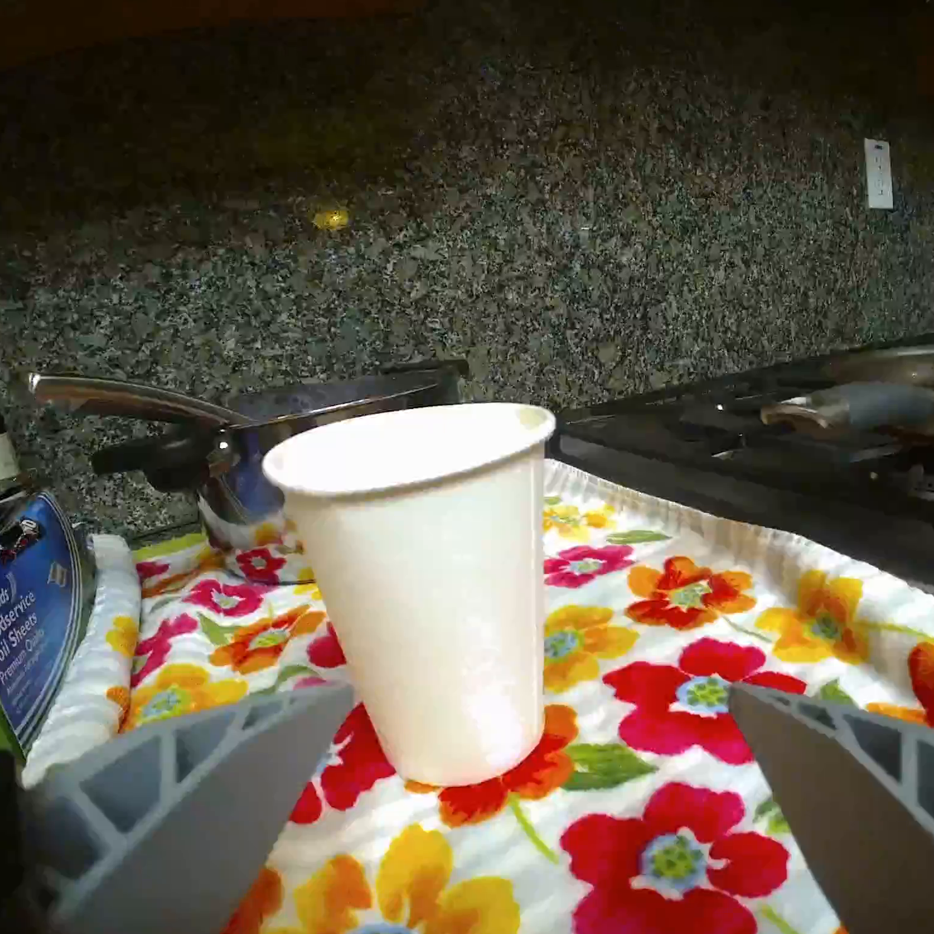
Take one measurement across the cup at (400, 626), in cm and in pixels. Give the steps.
Real size ≈ 12.0 cm
Endpoints: (395, 767), (410, 409)
Size in pixels = √((410 - 395)² + (767 - 409)²) = 358 px
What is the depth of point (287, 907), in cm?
14.3
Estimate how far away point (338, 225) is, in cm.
54.3
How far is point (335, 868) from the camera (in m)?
0.16
